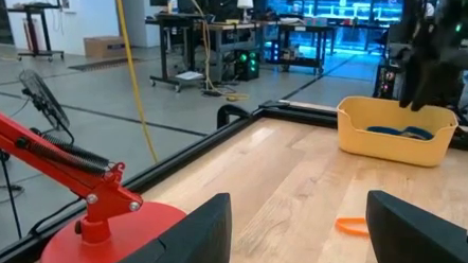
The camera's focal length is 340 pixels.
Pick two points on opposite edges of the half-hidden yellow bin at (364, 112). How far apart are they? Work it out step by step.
Real size ≈ 18.4 cm
Edge pixels: (338, 123), (450, 139)
Apparent size = √((450 - 338)² + (139 - 123)²) = 113 px
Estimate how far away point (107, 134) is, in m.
2.985
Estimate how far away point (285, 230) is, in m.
0.403
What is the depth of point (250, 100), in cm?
407.0
